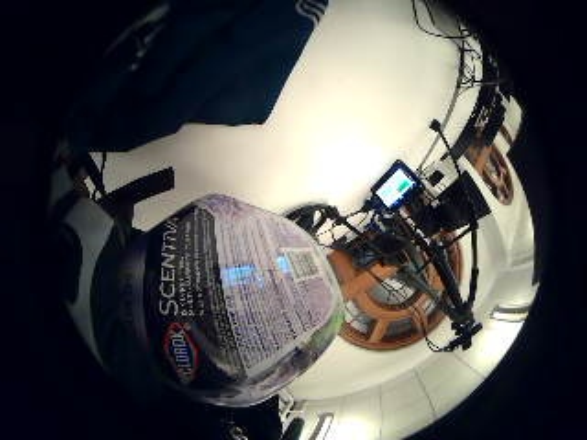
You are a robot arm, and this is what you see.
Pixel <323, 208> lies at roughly 0.29 meters from the camera.
